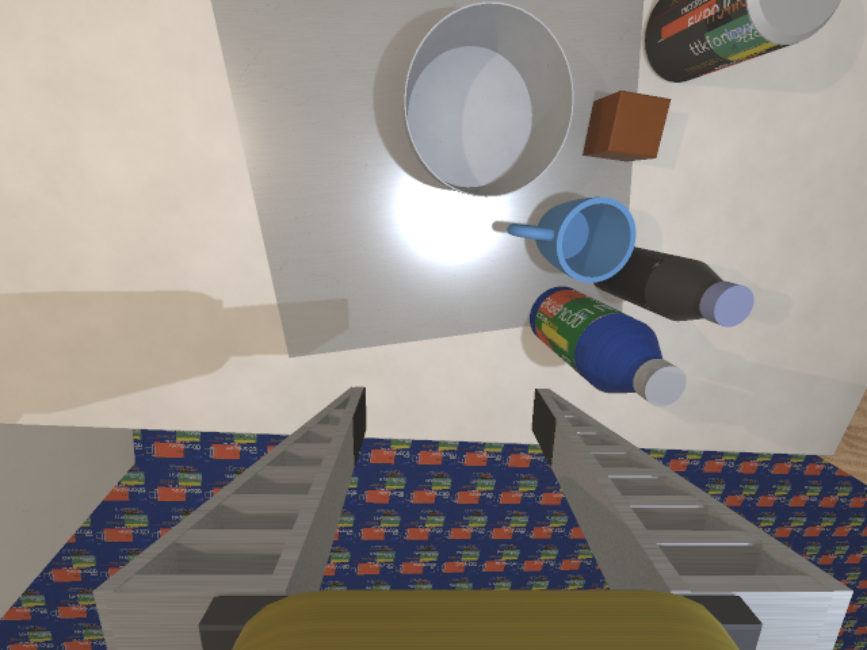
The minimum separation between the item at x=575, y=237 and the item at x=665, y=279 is 8 mm.
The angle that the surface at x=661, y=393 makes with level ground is 0 deg.
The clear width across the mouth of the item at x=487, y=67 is 123 mm.
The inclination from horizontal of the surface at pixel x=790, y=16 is 0 deg.
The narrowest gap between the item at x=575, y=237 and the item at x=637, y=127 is 37 mm.
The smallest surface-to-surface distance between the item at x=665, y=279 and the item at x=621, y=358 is 17 mm.
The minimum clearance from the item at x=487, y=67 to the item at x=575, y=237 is 30 mm.
